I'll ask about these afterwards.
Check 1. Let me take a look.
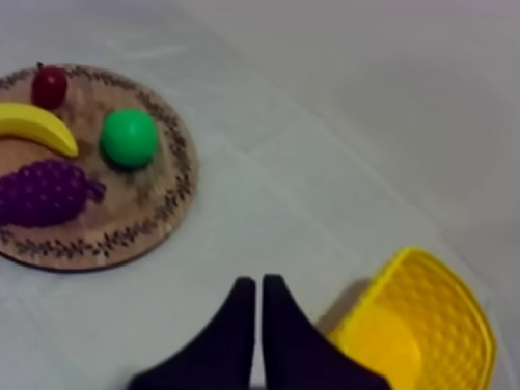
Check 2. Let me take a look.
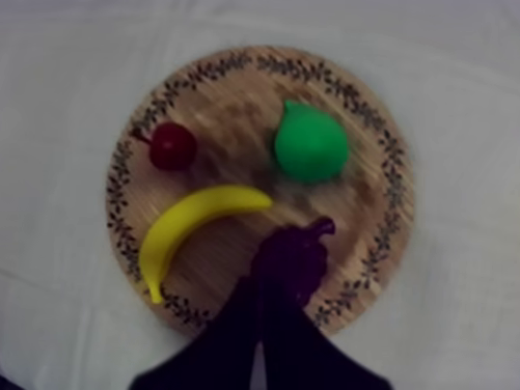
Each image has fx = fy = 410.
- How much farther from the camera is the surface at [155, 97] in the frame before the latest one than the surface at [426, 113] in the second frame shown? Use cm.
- 12.7 cm.
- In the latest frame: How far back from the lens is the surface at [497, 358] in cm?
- 34.4 cm.
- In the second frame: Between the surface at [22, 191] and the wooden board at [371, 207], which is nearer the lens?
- The wooden board at [371, 207].
